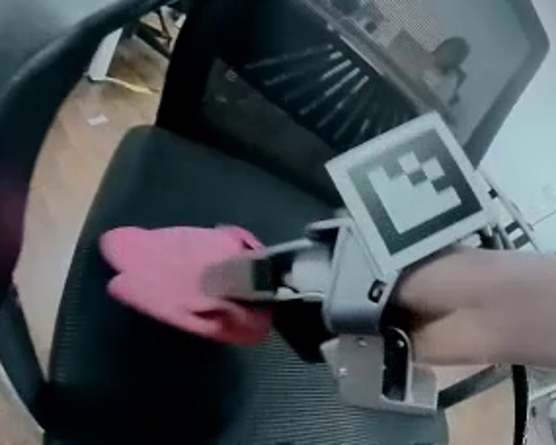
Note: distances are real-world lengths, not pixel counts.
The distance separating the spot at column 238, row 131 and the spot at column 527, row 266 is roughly 38.6cm.
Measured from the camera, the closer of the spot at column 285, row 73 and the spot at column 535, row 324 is the spot at column 535, row 324.
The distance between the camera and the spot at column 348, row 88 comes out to 38.4cm.
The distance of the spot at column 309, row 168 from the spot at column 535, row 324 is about 40.7cm.
